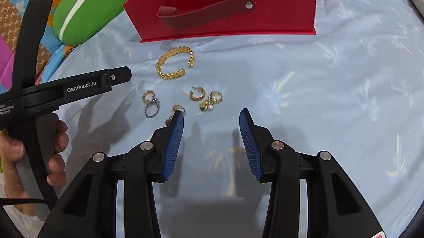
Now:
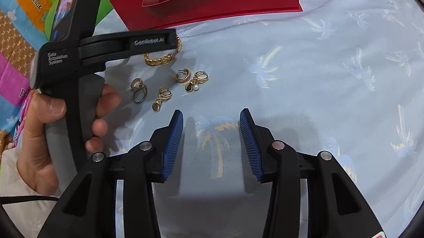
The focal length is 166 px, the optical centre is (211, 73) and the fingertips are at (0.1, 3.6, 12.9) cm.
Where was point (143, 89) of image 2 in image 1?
[156, 103]
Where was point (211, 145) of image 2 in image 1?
[224, 165]
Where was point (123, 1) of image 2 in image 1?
[136, 8]
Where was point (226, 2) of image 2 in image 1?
[242, 19]
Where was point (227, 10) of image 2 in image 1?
[242, 27]
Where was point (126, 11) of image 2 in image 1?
[139, 18]
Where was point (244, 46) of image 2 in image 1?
[259, 69]
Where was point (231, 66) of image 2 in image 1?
[245, 89]
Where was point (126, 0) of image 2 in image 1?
[140, 7]
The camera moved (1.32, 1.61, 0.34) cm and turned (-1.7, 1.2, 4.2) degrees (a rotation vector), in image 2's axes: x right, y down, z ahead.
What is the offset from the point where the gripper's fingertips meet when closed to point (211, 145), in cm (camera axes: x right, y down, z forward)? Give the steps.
In image 1: (224, 165)
Lens distortion: too large to triangulate
Depth ≈ 12.3 cm
Right of the camera ≈ 0.0 cm
Down from the camera ≈ 5.7 cm
Offset = (right, down, depth) - fingertips = (0.0, 5.7, 12.3) - (0.1, 3.6, 12.9) = (-0.1, 2.1, -0.6) cm
Between the fingers? maybe
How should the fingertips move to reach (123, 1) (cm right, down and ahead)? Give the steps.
In image 1: (136, 8)
Lens distortion: too large to triangulate
Depth ≈ 24.9 cm
Right of the camera ≈ -16.0 cm
Down from the camera ≈ -13.0 cm
Offset = (right, down, depth) - fingertips = (-16.0, -13.0, 24.9) - (0.1, 3.6, 12.9) = (-16.1, -16.6, 12.0) cm
Between the fingers? no
